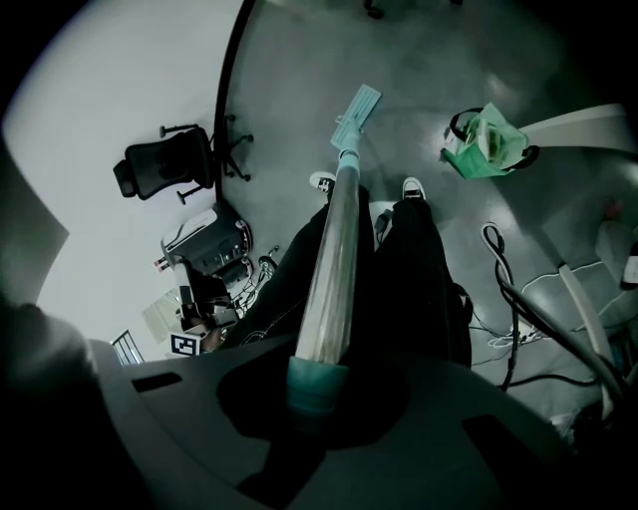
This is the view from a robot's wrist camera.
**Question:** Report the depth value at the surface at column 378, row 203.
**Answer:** 76.3cm

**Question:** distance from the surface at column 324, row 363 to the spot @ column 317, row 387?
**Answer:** 1.4cm

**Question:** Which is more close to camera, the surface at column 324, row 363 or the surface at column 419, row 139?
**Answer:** The surface at column 324, row 363

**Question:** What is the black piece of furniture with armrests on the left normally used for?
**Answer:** Sitting.

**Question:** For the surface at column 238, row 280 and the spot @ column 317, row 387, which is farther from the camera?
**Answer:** The surface at column 238, row 280

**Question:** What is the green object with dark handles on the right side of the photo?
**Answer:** A green bag.

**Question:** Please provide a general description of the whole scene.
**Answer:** The view looks down on an indoor space with a smooth grey floor, where a person in dark trousers is partly visible. A long pole with teal ends extends across the centre of the view. A black office chair and dark equipment are on the left, while a green bag and several cables are on the right.

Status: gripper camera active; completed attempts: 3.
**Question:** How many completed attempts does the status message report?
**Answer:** 3 attempts.

